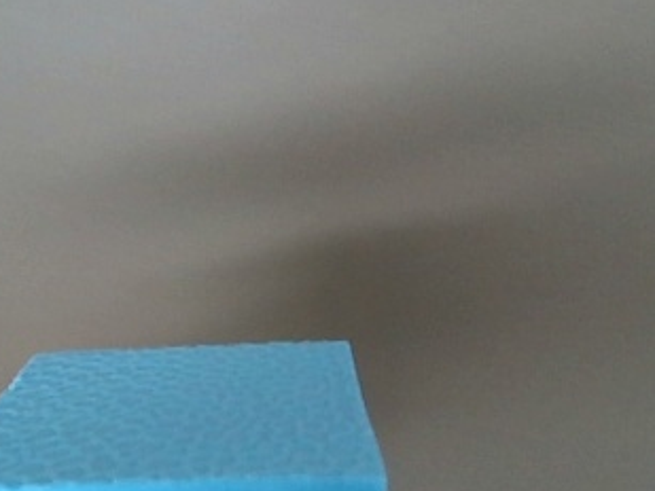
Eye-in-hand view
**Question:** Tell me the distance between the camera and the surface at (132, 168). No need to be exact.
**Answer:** Approximately 13 inches.

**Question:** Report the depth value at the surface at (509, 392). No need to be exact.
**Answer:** Approximately 14 inches.

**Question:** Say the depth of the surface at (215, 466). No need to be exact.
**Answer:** Approximately 4 inches.

